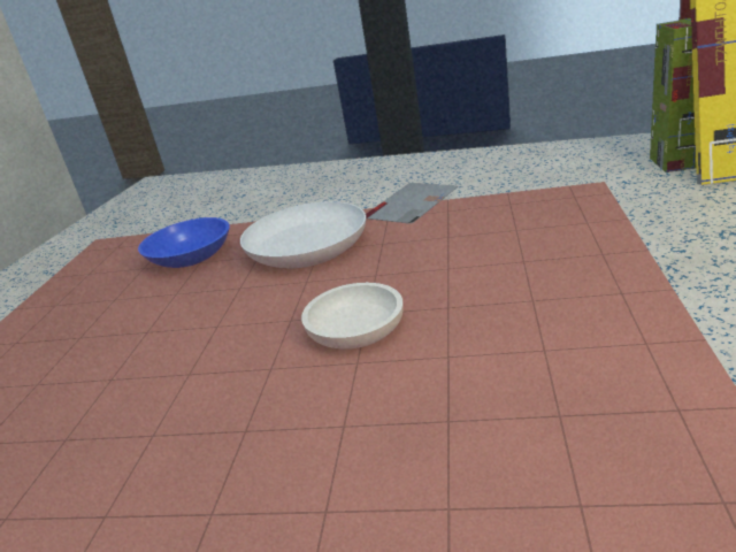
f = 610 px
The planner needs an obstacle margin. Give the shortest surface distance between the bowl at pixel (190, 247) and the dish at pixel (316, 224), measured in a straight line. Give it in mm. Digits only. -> 15
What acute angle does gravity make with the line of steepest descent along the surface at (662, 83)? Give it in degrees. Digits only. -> 0
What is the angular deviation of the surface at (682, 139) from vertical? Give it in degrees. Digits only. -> 0
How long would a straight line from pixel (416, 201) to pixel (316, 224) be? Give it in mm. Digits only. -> 94
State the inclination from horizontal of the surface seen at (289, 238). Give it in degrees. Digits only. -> 0
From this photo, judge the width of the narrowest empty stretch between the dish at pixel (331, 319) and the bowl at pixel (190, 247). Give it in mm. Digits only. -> 141
